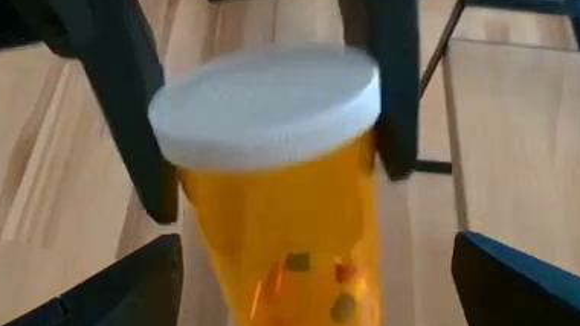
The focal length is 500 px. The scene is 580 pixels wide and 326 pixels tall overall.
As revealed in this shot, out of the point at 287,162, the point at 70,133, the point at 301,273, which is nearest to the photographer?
the point at 287,162

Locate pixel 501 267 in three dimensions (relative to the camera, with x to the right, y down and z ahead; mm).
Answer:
(37, 19, 88)

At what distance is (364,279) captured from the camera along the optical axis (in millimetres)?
116

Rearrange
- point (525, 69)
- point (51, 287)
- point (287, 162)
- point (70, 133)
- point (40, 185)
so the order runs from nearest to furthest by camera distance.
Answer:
point (287, 162)
point (525, 69)
point (51, 287)
point (40, 185)
point (70, 133)

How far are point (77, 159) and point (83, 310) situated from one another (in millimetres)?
362

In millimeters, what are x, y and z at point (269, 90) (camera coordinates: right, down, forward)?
(-4, -14, 99)

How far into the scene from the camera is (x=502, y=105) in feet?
0.902

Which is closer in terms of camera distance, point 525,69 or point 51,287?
point 525,69

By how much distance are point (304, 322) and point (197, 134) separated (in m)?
0.055

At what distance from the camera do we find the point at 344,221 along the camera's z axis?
103mm

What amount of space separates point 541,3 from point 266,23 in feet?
0.952

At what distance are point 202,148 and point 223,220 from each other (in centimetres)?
1.9

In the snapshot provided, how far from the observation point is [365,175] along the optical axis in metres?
0.103

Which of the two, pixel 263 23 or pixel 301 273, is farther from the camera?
pixel 263 23

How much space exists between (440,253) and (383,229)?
4.7 centimetres

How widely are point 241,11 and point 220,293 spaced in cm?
28.1

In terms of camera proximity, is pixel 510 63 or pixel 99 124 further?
pixel 99 124

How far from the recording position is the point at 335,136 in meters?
0.090

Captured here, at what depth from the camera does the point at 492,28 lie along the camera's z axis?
509 mm

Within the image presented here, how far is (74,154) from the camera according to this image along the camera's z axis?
402 millimetres

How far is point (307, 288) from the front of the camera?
0.364 ft

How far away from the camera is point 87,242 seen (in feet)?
1.203

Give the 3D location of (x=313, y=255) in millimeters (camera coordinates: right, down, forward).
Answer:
(5, 20, 106)
